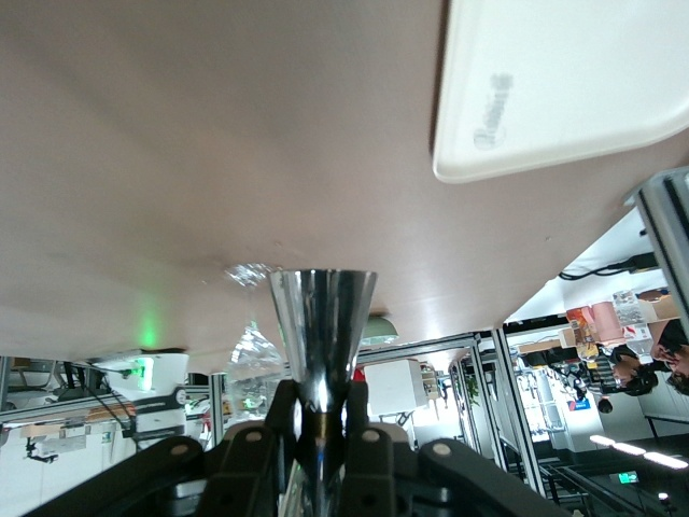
what depth is the measuring cup at (324,307) at
[A] 7 centimeters
[B] 14 centimeters
-> B
depth of the spot at (439,82)
[A] 57 centimeters
[B] 83 centimeters
[C] 28 centimeters
[D] 40 centimeters
-> C
How far is the spot at (571,31) from the measuring cup at (324,307)?
[A] 23 centimeters
[B] 13 centimeters
[C] 43 centimeters
-> A
Which object has the greater depth, the spot at (70,63) or the spot at (402,221)?
[A] the spot at (70,63)
[B] the spot at (402,221)
-> B
In this picture, how far from the camera is the spot at (334,251)?
[A] 96 centimeters
[B] 55 centimeters
-> B
